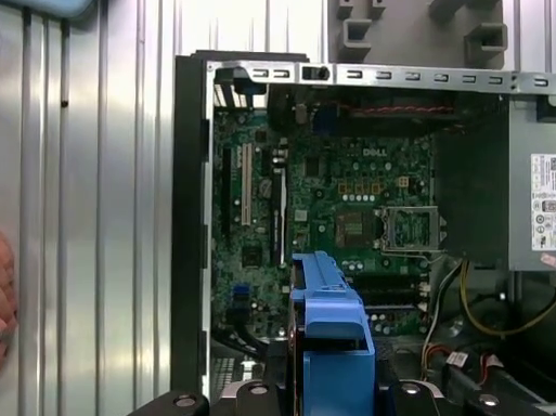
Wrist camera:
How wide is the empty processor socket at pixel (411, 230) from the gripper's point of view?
5.8 cm.

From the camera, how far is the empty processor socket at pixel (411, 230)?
47.6 cm.

